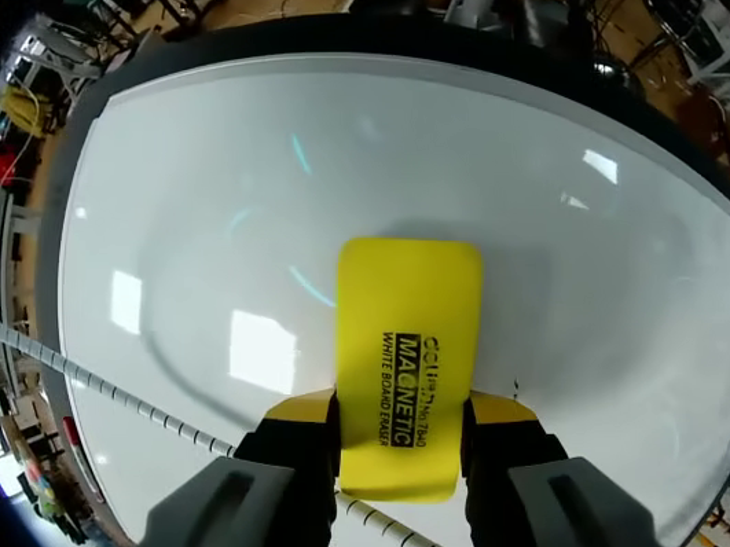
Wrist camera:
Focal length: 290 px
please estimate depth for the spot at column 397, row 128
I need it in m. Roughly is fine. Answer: 0.12 meters
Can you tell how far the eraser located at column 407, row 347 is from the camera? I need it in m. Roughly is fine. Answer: 0.09 meters
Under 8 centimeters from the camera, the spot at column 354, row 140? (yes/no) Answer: no
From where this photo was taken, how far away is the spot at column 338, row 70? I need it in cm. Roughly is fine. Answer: 13 centimeters
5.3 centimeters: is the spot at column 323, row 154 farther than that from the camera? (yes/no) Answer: yes
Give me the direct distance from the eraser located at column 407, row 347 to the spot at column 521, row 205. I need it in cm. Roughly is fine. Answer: 8 centimeters
